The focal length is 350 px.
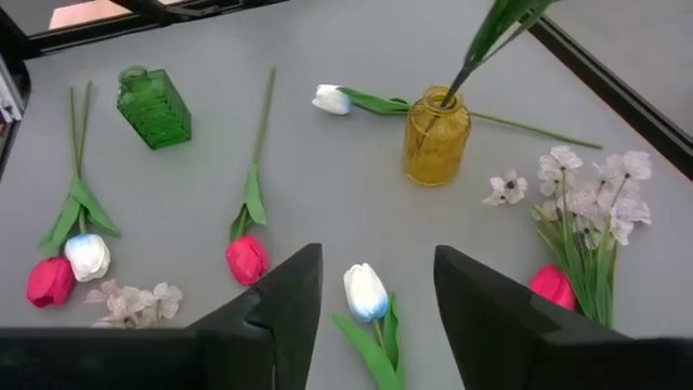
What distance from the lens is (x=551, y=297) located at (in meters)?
0.283

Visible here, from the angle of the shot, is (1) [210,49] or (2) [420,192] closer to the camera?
(2) [420,192]

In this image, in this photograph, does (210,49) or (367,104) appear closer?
(367,104)

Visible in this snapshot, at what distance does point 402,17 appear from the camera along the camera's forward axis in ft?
1.764

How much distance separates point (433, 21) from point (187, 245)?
46.3cm

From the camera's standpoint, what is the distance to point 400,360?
0.904 feet

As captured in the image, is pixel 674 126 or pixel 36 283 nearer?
pixel 36 283

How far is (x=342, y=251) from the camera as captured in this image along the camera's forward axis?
339mm

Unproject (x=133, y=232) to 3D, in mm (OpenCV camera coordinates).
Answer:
(-225, 37, 365)

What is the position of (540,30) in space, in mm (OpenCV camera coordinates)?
(271, -235, 491)

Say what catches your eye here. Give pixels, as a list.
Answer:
- green square glass bottle [152,106]

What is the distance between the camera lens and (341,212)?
362mm

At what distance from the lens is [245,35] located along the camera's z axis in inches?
21.18

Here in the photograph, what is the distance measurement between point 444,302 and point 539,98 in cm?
42.4

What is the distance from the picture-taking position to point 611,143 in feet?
1.274

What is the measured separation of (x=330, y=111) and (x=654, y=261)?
358 millimetres

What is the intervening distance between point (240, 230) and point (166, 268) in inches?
3.21

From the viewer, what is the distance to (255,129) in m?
0.433
